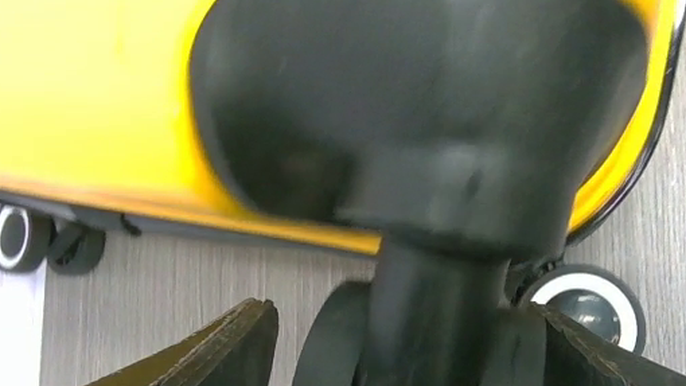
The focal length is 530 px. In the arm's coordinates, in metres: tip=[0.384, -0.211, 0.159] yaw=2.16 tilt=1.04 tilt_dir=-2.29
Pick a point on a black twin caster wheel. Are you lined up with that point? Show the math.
Black twin caster wheel: pixel (28, 240)
Going straight down, the gripper lands at: (399, 315)
Offset right in the image ≈ -0.313 m
Offset up in the image ≈ 0.049 m
Image right, in the arm's axes = (cos(yaw), sin(yaw)) = (cos(2.16), sin(2.16)) = (-0.556, 0.831)
Image up, in the arm's axes = (-sin(yaw), cos(yaw)) = (-0.831, -0.556)
Move = offset right · image right + offset up · image up = -0.313 · (-0.556, 0.831) + 0.049 · (-0.831, -0.556) = (0.133, -0.287) m
New position = tip + move = (0.384, -0.211) + (0.133, -0.287) = (0.517, -0.498) m
Distance to move = √(0.133² + (-0.287)²) = 0.316 m
Lined up (within 0.02 m)? 0.316 ≥ 0.02, so no
